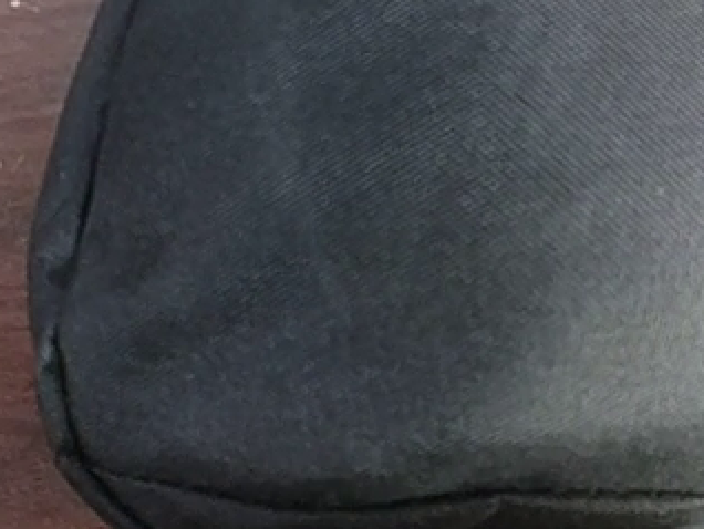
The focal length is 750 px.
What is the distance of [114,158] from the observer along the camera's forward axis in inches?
3.93

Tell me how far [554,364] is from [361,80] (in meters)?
0.041

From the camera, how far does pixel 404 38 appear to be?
8.6 cm

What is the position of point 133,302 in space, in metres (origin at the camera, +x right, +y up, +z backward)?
(-0.029, -0.005, -0.096)

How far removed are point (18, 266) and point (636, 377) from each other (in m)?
0.171

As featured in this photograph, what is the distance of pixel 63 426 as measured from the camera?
0.330ft

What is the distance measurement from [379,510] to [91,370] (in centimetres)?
4.3

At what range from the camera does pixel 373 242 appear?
0.087m

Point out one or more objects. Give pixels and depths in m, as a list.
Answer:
- bag (620, 116): 0.082 m

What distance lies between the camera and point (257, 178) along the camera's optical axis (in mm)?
90

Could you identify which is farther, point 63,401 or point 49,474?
point 49,474

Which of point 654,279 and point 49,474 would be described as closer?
point 654,279

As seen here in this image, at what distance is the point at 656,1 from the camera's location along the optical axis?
0.082 metres

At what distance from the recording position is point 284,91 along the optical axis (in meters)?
0.090

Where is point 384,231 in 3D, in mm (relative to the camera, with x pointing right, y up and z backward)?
(4, 4, -87)

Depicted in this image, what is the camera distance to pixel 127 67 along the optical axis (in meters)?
0.101
